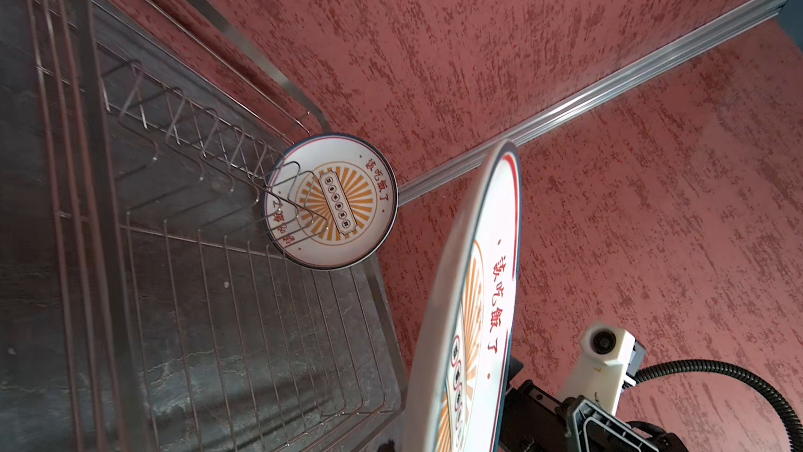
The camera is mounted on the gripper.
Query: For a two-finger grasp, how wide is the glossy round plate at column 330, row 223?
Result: 175mm
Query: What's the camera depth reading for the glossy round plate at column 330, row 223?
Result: 435mm
